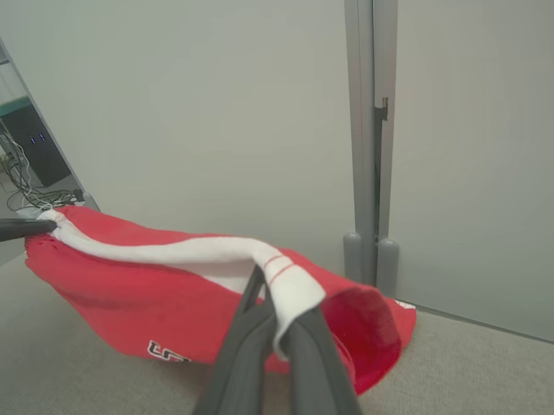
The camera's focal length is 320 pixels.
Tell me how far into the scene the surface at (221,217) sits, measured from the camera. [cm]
around 83.4 cm

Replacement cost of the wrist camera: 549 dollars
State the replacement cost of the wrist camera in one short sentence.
The wrist camera costs 549 dollars to replace.

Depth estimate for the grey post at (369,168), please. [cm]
around 56.8 cm

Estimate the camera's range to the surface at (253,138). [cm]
around 65.0 cm

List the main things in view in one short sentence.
In view are a red and white cloth item, dark gripper fingers, pale grey panels with metal posts, a grey floor, and some cables beside a dark object.

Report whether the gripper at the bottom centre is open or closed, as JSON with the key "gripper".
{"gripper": "closed"}

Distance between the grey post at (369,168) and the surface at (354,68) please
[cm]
around 16.5 cm

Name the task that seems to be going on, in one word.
Folding

